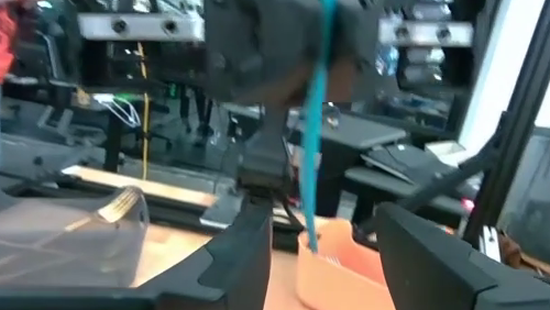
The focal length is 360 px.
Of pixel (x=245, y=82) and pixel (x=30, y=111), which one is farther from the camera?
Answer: pixel (x=30, y=111)
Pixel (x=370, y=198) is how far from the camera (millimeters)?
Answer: 897 mm
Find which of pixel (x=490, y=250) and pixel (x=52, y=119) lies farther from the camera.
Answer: pixel (x=52, y=119)
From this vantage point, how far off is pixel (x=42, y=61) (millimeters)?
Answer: 1960 mm
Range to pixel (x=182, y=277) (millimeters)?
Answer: 61 mm
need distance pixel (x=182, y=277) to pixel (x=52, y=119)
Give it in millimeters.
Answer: 3267 mm
